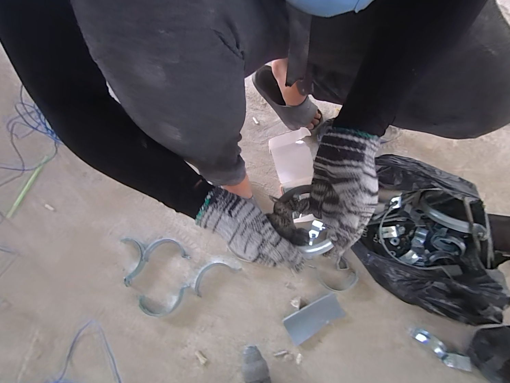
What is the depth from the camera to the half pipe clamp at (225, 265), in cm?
53.4
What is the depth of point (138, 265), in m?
0.539
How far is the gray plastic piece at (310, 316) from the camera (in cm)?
49.2
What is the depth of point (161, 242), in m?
0.551
